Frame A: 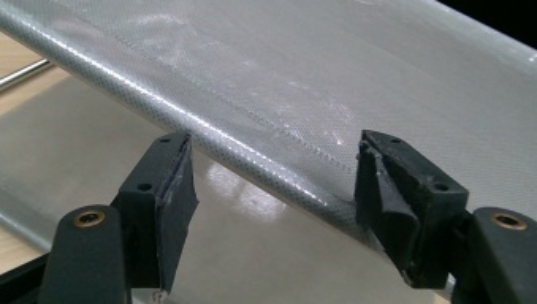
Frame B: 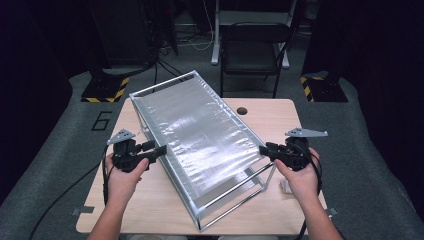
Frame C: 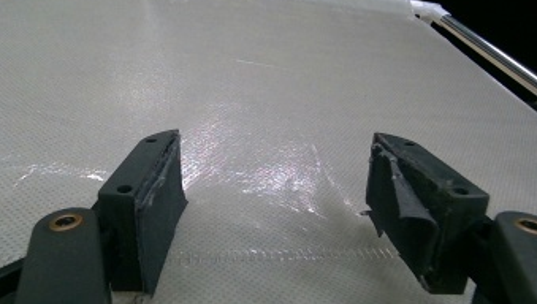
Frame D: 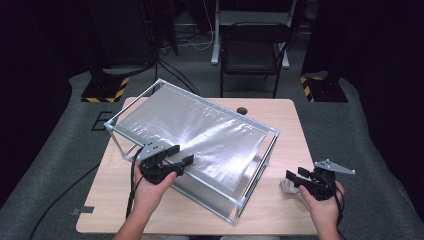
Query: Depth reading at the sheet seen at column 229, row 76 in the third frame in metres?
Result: 0.220 m.
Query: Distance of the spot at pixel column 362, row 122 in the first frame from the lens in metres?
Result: 0.180 m.
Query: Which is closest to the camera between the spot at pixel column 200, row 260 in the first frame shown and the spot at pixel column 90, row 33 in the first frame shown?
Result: The spot at pixel column 90, row 33 in the first frame shown.
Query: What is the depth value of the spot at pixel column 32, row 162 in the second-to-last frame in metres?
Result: 0.128 m.
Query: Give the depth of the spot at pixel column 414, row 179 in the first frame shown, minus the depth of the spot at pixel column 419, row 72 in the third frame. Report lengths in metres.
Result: -0.206 m.
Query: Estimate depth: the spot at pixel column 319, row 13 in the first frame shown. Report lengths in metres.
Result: 0.239 m.
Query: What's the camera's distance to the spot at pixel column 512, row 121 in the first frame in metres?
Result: 0.225 m.
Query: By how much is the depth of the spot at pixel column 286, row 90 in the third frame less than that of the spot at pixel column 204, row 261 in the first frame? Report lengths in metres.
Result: 0.051 m.
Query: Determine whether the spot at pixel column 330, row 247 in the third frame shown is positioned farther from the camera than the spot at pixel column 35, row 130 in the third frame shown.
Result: No.
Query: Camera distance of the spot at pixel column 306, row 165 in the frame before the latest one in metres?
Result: 0.173 m.
